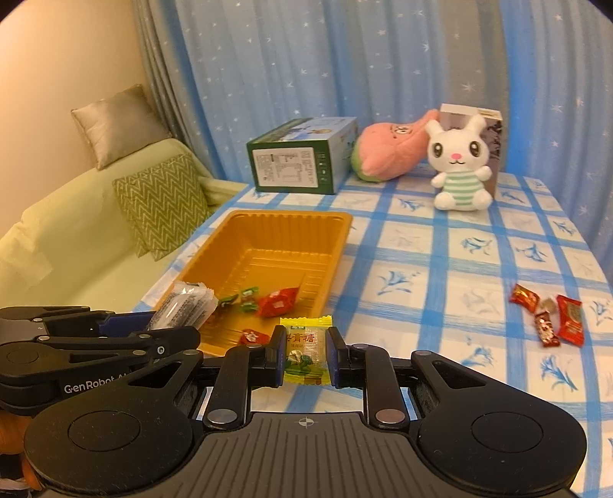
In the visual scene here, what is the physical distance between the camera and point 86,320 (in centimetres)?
15.9

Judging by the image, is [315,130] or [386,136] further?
[315,130]

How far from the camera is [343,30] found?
678mm

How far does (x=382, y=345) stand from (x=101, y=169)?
4.569 feet

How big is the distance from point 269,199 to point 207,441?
63.2cm

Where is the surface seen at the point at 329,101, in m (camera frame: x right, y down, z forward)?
(0.081, -0.542, 0.840)

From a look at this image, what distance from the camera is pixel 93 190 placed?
1.01m

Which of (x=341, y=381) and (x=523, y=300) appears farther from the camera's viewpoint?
(x=523, y=300)

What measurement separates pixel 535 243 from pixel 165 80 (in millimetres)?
1662

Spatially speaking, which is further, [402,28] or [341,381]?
[402,28]

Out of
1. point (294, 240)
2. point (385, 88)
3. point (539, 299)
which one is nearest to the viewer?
point (539, 299)

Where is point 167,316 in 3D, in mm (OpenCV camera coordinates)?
(-101, 37, 192)

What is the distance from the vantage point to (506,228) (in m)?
0.44

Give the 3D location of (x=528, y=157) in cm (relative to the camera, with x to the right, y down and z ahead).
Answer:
(62.3, -30.2, 57.8)

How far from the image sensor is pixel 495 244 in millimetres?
409

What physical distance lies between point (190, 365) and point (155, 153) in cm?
144.5

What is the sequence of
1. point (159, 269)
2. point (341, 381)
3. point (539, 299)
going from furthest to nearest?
point (159, 269), point (539, 299), point (341, 381)

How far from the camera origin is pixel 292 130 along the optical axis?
66.4cm

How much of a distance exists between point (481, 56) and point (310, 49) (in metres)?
0.52

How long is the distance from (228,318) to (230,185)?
101.3 centimetres

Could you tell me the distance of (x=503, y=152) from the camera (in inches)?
23.94

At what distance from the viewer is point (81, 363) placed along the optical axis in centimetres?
9.2

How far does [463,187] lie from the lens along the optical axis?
462 mm
